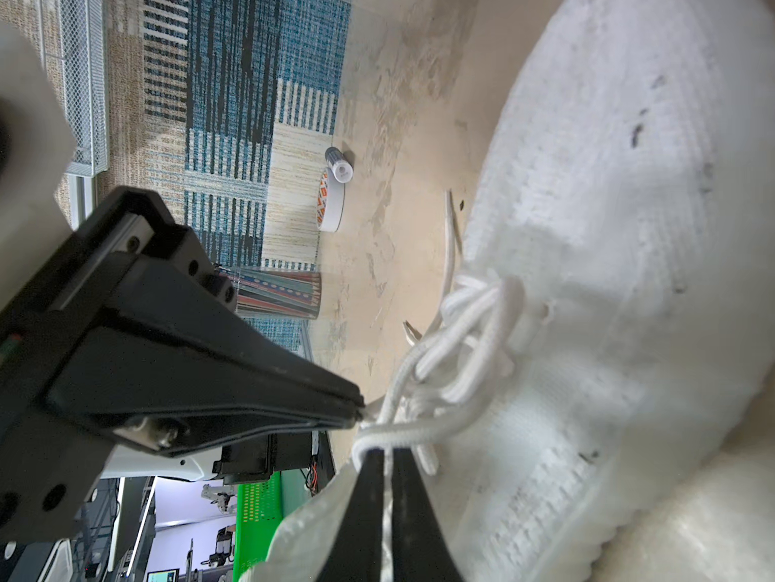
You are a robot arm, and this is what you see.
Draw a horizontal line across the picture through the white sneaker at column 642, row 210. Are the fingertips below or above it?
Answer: below
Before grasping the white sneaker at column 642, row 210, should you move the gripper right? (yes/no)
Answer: yes
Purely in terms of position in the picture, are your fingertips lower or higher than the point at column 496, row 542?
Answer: higher
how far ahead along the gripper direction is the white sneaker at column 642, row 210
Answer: 1.7 cm
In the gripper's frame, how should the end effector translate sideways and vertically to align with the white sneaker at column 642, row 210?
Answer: 6.2 cm right / 6.3 cm up
